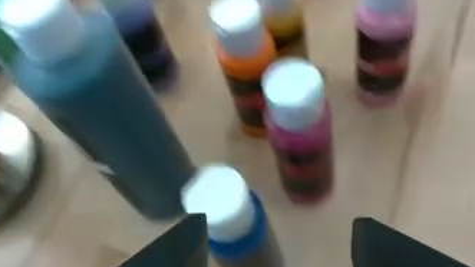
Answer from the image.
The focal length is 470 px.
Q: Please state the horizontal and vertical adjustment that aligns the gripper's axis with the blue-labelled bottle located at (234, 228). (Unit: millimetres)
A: 12 mm to the left / 41 mm down
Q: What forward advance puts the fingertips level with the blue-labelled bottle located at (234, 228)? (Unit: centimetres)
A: 7.7 cm
